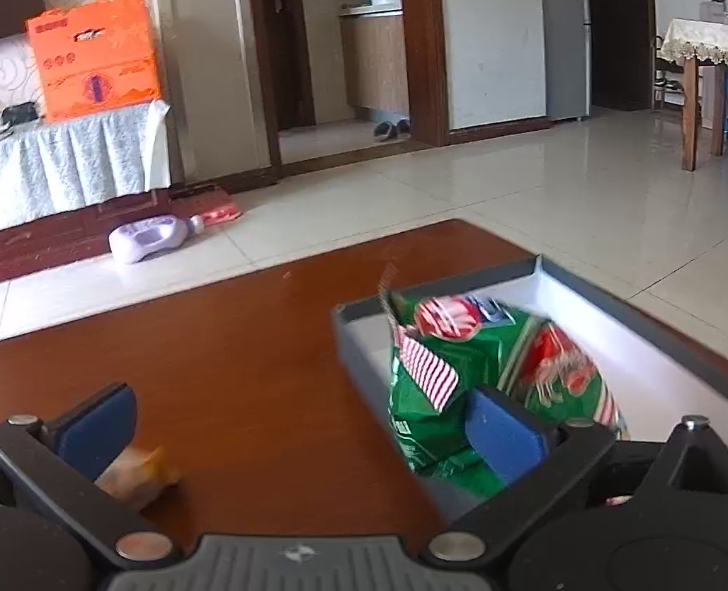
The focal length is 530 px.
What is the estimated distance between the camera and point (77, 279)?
64.83 inches

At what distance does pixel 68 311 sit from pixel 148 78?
2.787ft

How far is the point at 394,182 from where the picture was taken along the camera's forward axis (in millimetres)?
2350

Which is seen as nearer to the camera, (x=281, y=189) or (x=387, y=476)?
(x=387, y=476)

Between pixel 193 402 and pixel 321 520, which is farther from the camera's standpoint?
pixel 193 402

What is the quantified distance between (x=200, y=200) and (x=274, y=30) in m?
1.993

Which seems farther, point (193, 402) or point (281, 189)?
point (281, 189)

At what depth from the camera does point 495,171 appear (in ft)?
7.945

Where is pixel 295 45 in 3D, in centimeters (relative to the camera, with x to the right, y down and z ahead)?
(-46.5, -181.9, 350.2)

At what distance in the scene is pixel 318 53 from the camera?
3.614m

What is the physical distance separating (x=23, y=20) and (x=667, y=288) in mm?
2486

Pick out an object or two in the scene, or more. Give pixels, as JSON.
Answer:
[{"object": "grey tray", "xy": [651, 318]}, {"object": "green chip bag", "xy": [488, 374]}]

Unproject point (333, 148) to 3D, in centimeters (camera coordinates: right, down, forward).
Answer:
(-17.4, -86.7, 302.9)

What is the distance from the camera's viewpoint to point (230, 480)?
0.289 m

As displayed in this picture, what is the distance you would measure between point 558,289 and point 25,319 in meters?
1.581

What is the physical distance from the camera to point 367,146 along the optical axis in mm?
2994

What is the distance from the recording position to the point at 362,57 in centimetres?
349.5

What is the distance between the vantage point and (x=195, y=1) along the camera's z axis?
1924mm
